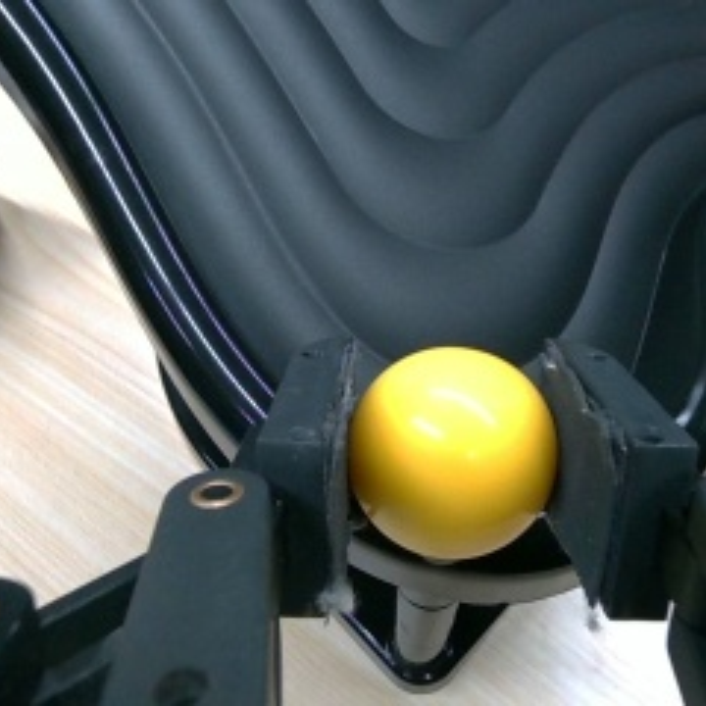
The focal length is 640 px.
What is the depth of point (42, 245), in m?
0.31
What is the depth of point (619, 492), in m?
0.07
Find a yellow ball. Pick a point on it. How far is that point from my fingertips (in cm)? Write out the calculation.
Where the fingertips would meet: pixel (443, 389), depth: about 11.2 cm
Yellow ball: pixel (451, 463), depth: about 8.6 cm
Forward = object depth - fingertip depth = 8.6 - 11.2 = -2.6 cm
Right of the fingertips: about -0.1 cm
Down from the fingertips: about 0.8 cm
Distance = sqrt(forward^2 + right^2 + down^2) = sqrt((-2.6)^2 + (-0.1)^2 + 0.8^2) = 2.7 cm
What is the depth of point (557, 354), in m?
0.10
